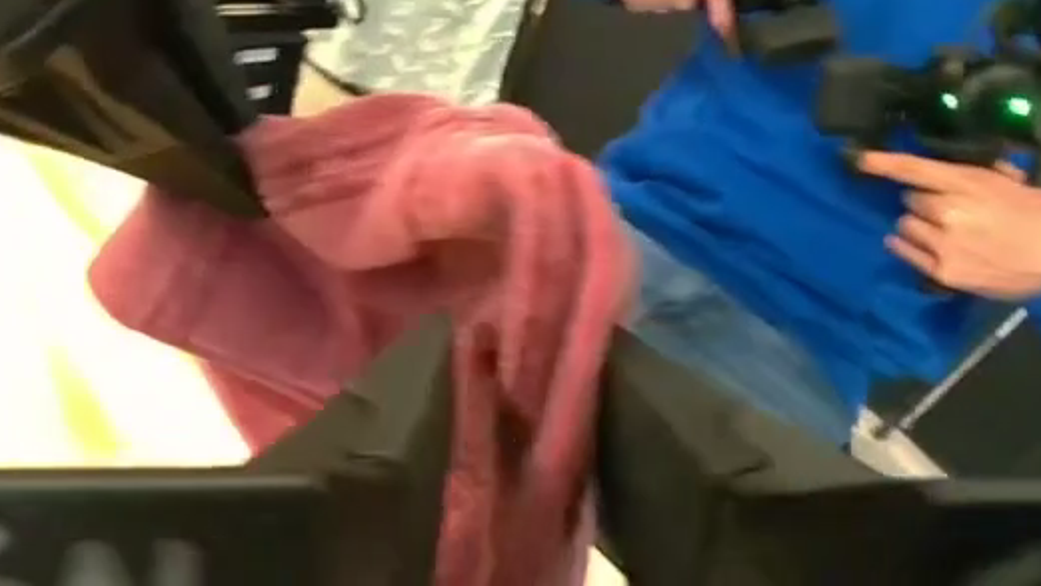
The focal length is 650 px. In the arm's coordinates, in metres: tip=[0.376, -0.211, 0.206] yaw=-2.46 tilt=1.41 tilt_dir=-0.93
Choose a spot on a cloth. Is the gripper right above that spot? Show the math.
Cloth: at (430, 227)
Spot straight below the gripper: (532, 344)
Offset right in the image ~ -0.021 m
Offset up in the image ~ 0.011 m
Image right, in the arm's axes = (cos(yaw), sin(yaw)) = (cos(-2.46), sin(-2.46)) = (-0.777, -0.630)
Image up, in the arm's axes = (-sin(yaw), cos(yaw)) = (0.630, -0.777)
Move = offset right * image right + offset up * image up = -0.021 * (-0.777, -0.630) + 0.011 * (0.630, -0.777) = (0.023, 0.005) m
Target = tip + move = (0.376, -0.211) + (0.023, 0.005) = (0.399, -0.206) m
Distance to move = sqrt(0.023**2 + 0.005**2) = 0.024 m
Lined up (within 0.02 m)? 0.024 >= 0.02, so no
